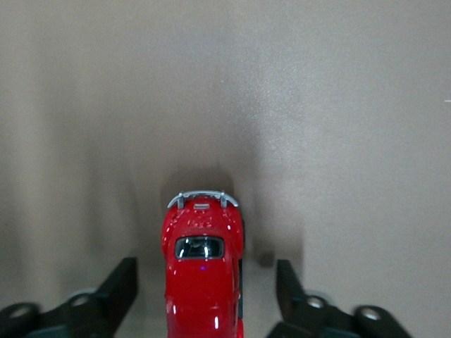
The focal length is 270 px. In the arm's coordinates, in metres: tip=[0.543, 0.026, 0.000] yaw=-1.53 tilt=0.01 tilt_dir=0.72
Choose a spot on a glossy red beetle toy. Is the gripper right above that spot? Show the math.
Glossy red beetle toy: at (202, 278)
Spot straight below the gripper: (209, 269)
Offset right in the image ≈ 0.000 m
Offset up in the image ≈ 0.015 m (measured parallel to the ground, though from here the point appears below the landing spot)
Image right, in the arm's axes = (cos(yaw), sin(yaw)) = (cos(-1.53), sin(-1.53)) = (0.041, -0.999)
Image up, in the arm's axes = (-sin(yaw), cos(yaw)) = (0.999, 0.041)
Move = offset right × image right + offset up × image up = 0.000 × (0.041, -0.999) + 0.015 × (0.999, 0.041) = (0.015, 0.001) m
New position = tip + move = (0.543, 0.026) + (0.015, 0.001) = (0.558, 0.027) m
Length of the move = √(0.015² + 0.001²) = 0.015 m
Lined up (within 0.02 m)? 0.015 < 0.02, so yes
